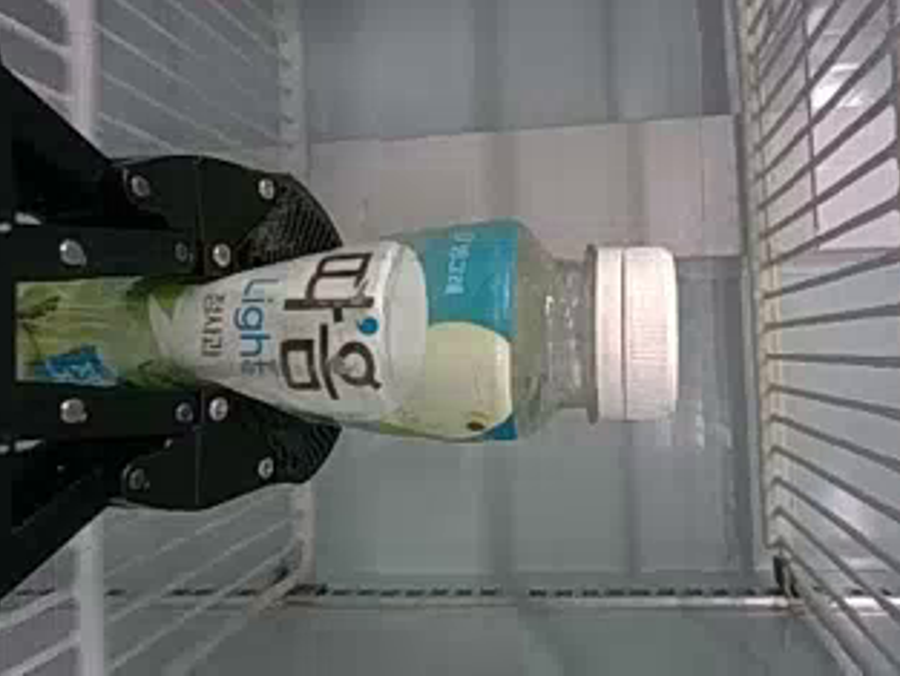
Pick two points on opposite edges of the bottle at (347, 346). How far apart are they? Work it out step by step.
Physical size ≈ 3.8 cm
Opposite edges: (347, 248), (347, 421)
Size in the image = 421 − 248 = 173 px
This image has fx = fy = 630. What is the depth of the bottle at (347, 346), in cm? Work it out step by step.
Depth = focal length × physical size / size in the image = 630 × 3.8 / 173 = 13.8 cm
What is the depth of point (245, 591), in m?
0.360
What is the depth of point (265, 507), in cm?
38.1
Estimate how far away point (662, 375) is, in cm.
13.2
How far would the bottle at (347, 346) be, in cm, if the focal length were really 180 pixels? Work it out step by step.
Depth = focal length × physical size / size in the image = 180 × 3.8 / 173 = 4.0 cm
